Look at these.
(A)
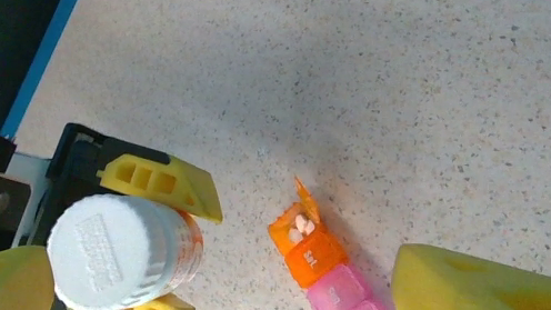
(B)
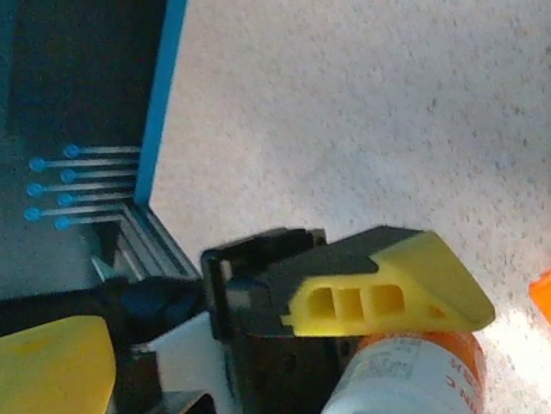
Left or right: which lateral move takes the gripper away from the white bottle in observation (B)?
left
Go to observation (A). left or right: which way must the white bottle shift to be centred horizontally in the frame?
right
